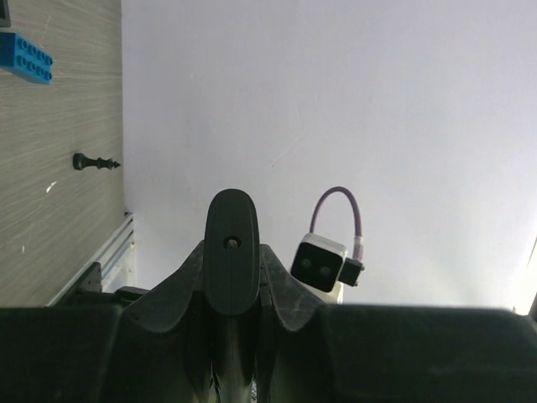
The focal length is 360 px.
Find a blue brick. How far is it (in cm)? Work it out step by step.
Position in the image: (22, 59)
Opposite edges: (15, 74), (30, 42)
Size in the image = √((30 - 15)² + (74 - 42)²) = 35 px
Actual size ≈ 3.6 cm
Depth = focal length · actual size / size in the image = 360 · 3.6 / 35 = 37.0 cm
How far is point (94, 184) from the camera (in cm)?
60.1
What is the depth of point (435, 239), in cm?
81.7
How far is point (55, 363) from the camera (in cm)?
3.1
